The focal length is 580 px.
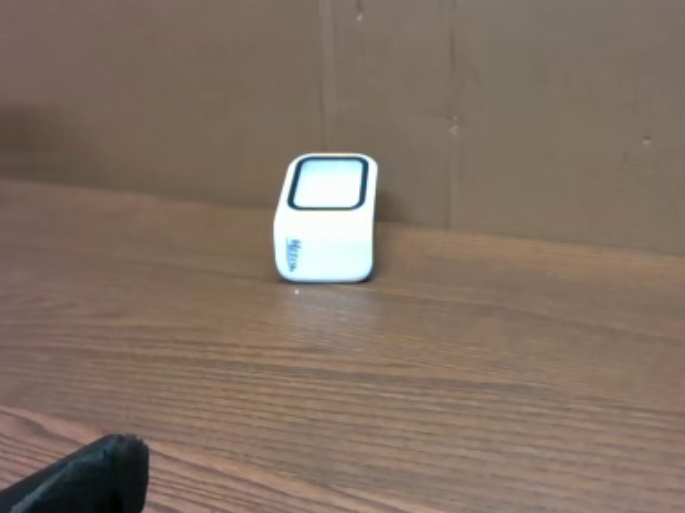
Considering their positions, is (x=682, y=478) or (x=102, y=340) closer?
(x=682, y=478)

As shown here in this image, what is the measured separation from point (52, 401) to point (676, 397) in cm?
41.9

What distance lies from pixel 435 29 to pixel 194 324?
0.360m

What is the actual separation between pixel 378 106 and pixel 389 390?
34.4 cm

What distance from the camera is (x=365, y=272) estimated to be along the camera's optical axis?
0.535 m

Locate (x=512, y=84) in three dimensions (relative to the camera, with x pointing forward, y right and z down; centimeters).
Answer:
(55.7, 16.9, -17.1)

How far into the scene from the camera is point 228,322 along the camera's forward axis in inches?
19.42

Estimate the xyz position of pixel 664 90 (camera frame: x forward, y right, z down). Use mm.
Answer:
(500, 298, -155)

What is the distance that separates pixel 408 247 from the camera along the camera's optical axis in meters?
0.606

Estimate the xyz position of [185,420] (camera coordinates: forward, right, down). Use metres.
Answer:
(0.386, -0.098, 0.105)

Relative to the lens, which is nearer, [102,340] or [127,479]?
[127,479]

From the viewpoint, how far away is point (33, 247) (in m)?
0.657

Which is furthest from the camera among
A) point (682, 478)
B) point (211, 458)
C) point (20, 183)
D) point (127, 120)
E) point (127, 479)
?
point (20, 183)

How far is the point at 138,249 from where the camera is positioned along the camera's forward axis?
0.638 metres

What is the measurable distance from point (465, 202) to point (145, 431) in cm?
39.5

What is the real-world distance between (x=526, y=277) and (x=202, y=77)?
0.444 m

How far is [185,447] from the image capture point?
0.364 m

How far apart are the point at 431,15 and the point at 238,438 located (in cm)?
42.9

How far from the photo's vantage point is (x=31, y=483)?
8.0cm

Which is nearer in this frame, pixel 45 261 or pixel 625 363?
pixel 625 363

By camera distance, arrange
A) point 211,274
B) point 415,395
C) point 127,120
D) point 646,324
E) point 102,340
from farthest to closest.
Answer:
point 127,120 > point 211,274 > point 102,340 > point 646,324 > point 415,395

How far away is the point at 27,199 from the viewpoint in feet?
2.643

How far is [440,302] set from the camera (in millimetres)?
500
